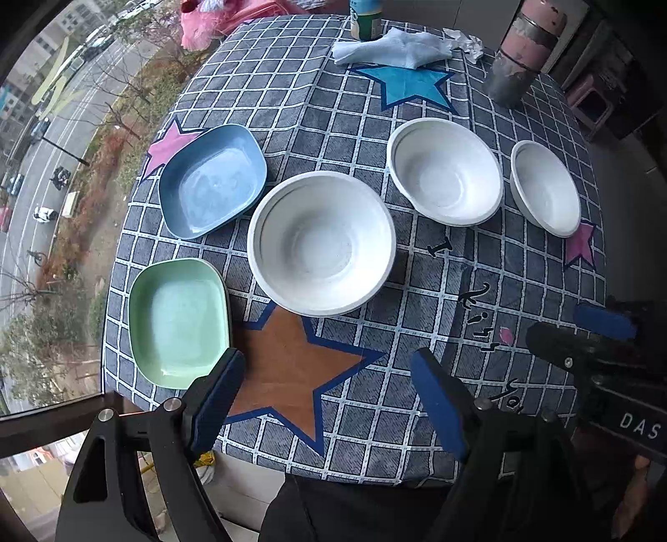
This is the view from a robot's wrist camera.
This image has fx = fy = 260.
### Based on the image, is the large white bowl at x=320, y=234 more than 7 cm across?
yes

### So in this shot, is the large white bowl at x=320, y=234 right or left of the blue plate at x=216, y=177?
right

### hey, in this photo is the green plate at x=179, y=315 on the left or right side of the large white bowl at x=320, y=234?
left

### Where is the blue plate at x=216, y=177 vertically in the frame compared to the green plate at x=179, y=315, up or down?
up

